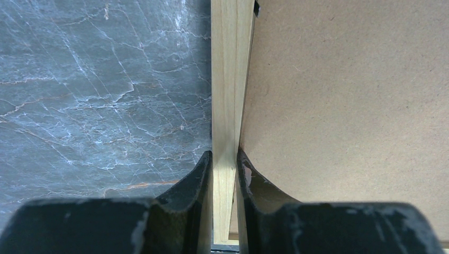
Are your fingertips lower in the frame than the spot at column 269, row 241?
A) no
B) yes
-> A) no
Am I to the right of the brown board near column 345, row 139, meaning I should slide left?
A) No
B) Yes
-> A) No
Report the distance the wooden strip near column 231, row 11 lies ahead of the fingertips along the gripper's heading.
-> 0.6 centimetres
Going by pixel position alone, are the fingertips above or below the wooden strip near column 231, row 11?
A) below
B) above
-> A) below
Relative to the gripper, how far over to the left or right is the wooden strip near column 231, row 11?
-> right 0.3 centimetres
